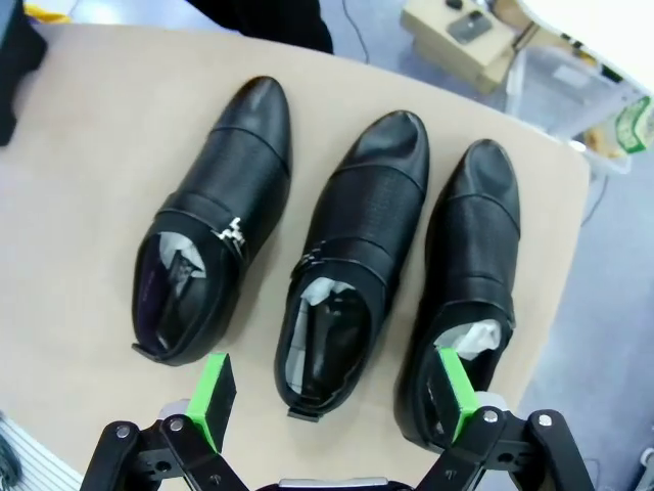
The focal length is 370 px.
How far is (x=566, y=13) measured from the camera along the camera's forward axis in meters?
0.351

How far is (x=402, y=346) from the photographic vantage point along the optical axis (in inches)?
13.51

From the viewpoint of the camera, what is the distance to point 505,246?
0.285 metres

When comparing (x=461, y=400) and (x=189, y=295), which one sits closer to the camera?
(x=461, y=400)

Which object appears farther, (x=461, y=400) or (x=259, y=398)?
(x=259, y=398)

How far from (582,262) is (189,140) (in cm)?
140.4

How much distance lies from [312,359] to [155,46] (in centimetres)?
39.3

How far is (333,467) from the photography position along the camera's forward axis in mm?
346

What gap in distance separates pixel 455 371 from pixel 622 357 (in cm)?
164.9

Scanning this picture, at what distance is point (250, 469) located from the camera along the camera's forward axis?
35.2cm

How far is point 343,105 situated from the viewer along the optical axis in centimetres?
34.9

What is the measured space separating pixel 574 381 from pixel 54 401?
62.81 inches

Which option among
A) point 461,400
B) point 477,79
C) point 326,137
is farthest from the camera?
point 477,79

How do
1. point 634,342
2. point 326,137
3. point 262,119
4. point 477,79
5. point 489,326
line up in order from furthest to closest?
point 634,342 > point 477,79 > point 326,137 > point 262,119 > point 489,326

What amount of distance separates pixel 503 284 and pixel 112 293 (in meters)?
0.388

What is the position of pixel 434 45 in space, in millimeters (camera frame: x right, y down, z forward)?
(371, -708, 1092)

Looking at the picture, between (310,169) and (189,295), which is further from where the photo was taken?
(310,169)

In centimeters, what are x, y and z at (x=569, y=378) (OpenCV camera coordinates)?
(95.5, 49.3, 117.4)

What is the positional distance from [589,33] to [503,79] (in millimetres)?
797

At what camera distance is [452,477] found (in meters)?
0.070

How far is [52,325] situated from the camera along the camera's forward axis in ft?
1.220

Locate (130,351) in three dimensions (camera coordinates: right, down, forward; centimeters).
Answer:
(-21.8, 10.9, 36.3)

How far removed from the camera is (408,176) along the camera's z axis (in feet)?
0.993
